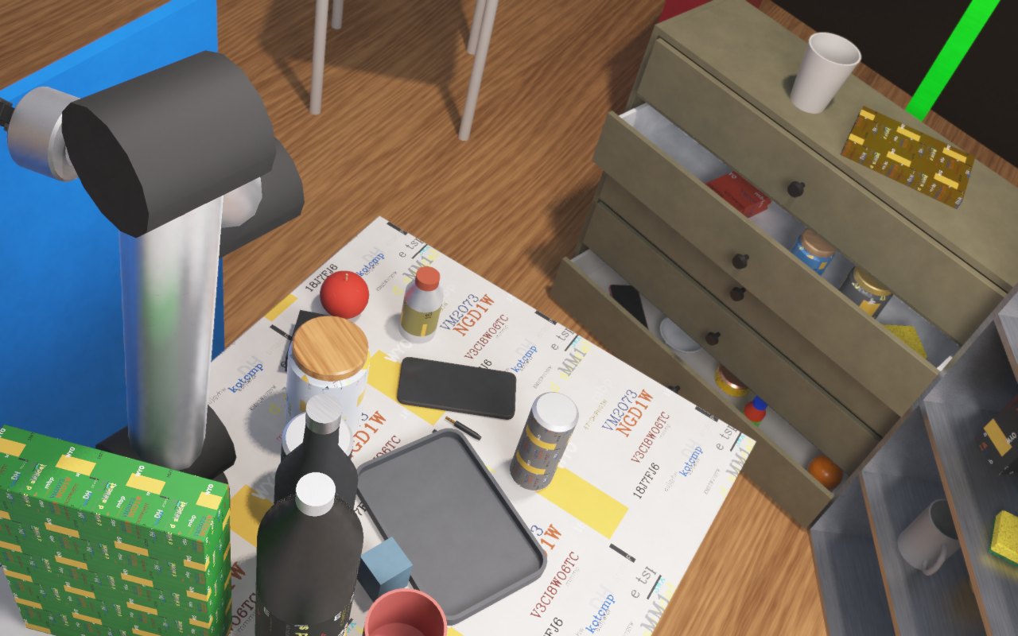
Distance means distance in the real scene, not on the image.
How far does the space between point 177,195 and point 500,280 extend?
1672 mm

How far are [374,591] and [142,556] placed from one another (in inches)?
11.67

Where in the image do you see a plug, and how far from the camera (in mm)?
(464, 428), 1216 mm

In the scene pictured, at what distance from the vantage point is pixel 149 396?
0.846 m

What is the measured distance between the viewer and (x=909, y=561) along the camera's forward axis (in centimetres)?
171.9

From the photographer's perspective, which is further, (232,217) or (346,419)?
(346,419)

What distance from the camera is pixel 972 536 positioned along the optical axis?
1.504 metres

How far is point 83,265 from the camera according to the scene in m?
1.413

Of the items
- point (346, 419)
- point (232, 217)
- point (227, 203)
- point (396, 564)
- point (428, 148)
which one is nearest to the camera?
point (227, 203)

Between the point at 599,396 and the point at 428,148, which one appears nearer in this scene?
the point at 599,396

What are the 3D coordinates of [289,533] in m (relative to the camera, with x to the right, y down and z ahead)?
(-0.174, 0.171, 0.800)

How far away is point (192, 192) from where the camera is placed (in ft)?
2.075

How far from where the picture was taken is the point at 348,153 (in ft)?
8.069

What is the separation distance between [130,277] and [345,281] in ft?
1.764

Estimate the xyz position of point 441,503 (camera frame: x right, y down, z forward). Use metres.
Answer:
(-0.077, 0.212, 1.149)

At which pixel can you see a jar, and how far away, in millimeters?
(328, 366), 1066 millimeters

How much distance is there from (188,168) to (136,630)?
1.676 feet

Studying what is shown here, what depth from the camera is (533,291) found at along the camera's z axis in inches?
89.90

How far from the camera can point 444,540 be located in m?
1.119
